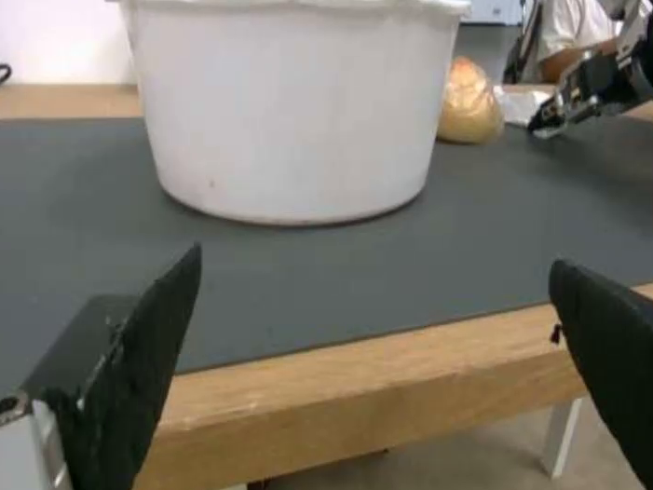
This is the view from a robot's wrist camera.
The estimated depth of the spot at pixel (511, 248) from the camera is 10.1 inches.
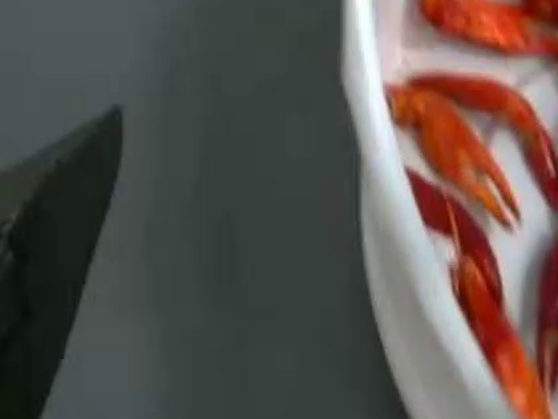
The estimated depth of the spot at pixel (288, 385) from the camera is 7.9 inches.
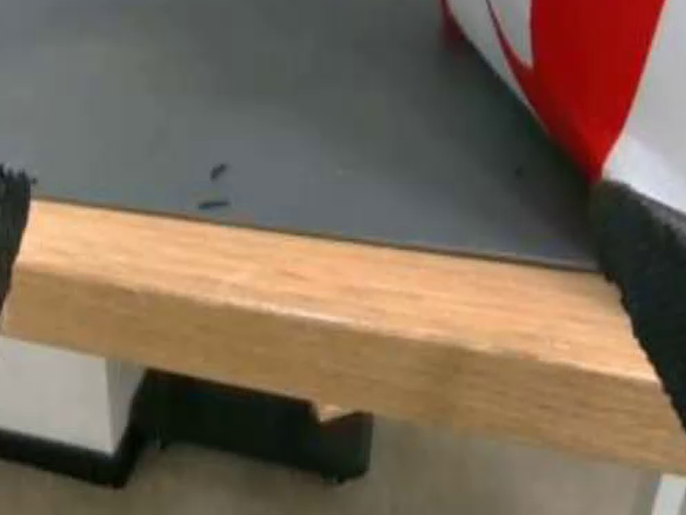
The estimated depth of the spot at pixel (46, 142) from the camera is 11.1 inches.
